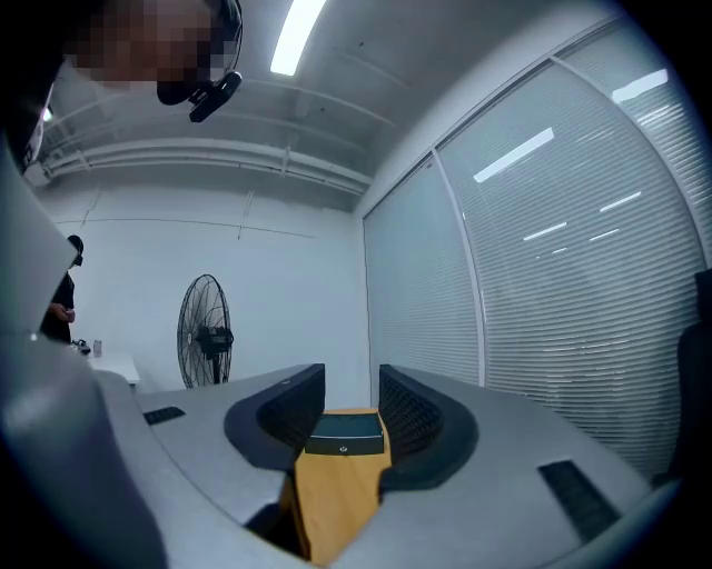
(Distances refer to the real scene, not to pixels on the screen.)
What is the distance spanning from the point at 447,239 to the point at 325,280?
4.241 ft

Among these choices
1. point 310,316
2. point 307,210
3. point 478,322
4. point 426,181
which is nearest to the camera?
point 478,322

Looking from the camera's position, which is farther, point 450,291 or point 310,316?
point 310,316

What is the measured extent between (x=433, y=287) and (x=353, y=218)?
1.645 meters

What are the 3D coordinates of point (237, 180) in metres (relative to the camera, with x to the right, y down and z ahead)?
(-1.578, -1.361, 1.778)

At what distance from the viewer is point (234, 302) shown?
1.415m

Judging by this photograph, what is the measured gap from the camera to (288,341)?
1.509 metres

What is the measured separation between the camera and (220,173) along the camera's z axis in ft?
5.576

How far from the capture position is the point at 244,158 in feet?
4.509

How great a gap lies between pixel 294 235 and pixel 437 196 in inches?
61.48

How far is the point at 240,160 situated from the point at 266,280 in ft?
4.487

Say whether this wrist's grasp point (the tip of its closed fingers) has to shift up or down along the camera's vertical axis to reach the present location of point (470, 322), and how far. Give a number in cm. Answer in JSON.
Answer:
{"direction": "down", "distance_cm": 17.6}

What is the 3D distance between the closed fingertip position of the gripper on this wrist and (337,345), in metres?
1.682

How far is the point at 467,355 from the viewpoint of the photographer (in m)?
0.791

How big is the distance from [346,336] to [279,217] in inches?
63.58

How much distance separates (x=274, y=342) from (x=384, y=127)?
2.900 meters

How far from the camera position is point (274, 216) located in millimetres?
1866

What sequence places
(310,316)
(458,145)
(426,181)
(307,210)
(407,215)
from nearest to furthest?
1. (458,145)
2. (426,181)
3. (407,215)
4. (310,316)
5. (307,210)

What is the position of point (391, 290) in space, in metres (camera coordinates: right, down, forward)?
(0.321, 0.080, 1.477)

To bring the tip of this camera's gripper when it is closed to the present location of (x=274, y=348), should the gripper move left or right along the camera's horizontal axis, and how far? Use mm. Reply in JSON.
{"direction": "left", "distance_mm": 760}

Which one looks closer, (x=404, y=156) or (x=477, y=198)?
(x=477, y=198)

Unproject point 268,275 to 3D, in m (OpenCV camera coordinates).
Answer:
(-0.899, -0.070, 1.633)

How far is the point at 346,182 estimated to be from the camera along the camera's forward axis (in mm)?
1939

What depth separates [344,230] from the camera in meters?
2.198

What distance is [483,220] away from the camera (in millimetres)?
783

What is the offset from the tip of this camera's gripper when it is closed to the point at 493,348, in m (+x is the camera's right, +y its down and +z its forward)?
(0.708, 0.286, 0.570)
